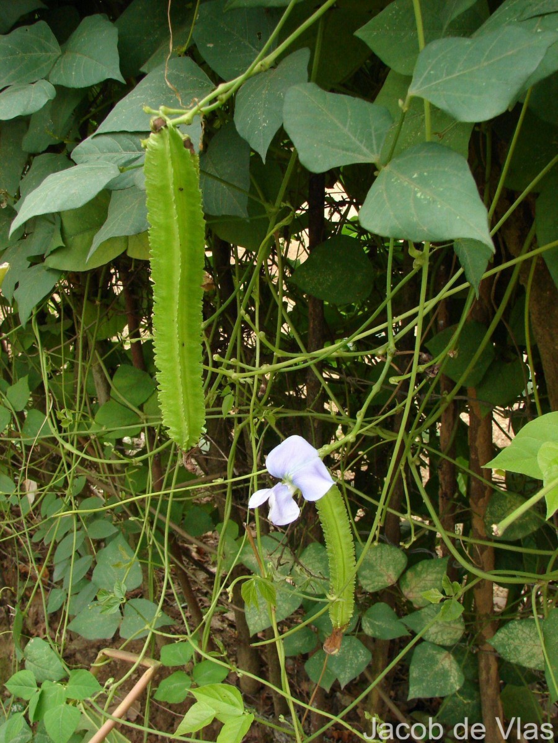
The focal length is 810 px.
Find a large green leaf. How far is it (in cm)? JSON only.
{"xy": [425, 198], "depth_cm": 35.8}
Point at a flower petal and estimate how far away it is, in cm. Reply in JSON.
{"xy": [289, 456], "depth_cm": 43.4}
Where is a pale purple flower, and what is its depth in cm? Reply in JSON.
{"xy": [292, 479], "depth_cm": 42.8}
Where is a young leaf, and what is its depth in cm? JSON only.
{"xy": [265, 100], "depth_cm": 43.9}
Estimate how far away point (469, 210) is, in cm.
34.4
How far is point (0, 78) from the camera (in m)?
0.543
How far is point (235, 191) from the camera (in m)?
0.511
